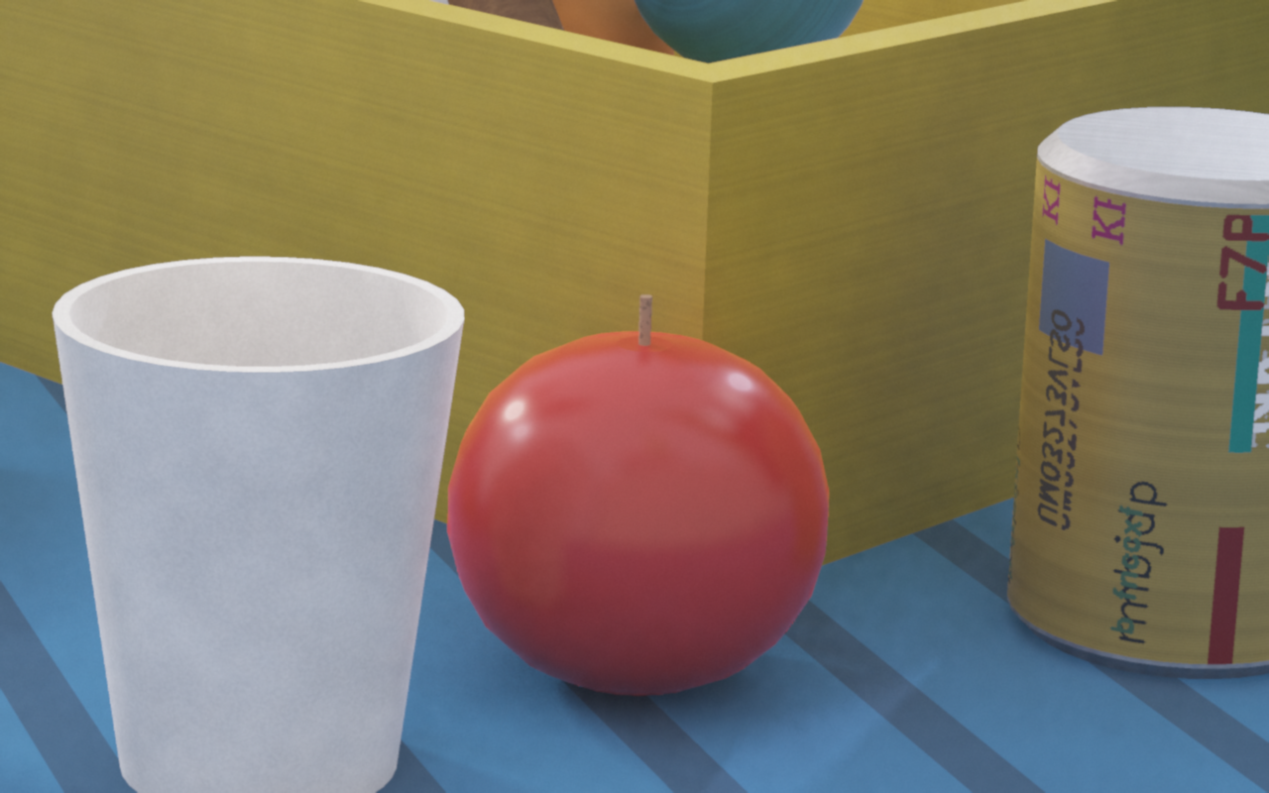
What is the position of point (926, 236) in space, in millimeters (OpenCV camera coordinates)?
(67, -37, 831)

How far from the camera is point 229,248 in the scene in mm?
885

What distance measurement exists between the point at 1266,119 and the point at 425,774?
0.240m

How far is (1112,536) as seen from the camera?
76.3cm

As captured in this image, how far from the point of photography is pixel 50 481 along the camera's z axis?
870 mm

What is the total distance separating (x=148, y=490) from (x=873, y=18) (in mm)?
439

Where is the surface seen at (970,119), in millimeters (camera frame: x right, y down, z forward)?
(78, -64, 833)

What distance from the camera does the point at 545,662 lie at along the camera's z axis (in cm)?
73.5

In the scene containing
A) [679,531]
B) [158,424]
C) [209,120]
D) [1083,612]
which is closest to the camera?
[158,424]

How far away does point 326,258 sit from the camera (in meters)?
0.861

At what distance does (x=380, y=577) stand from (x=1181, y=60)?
12.02 inches

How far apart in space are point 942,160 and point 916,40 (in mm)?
32

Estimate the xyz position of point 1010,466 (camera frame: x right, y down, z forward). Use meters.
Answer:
(0.092, 0.017, 0.878)

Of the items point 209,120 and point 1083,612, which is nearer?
point 1083,612

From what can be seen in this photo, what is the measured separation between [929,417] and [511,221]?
112mm

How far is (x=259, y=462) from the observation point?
2.150 feet

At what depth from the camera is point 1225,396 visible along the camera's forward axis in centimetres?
74.8

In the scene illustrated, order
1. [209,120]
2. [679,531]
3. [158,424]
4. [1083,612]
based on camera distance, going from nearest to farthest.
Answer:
[158,424], [679,531], [1083,612], [209,120]

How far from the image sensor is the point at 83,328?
0.692m

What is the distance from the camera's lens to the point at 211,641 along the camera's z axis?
0.671 metres

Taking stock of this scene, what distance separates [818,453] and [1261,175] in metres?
0.108

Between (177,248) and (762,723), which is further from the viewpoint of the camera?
(177,248)

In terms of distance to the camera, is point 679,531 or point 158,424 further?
point 679,531
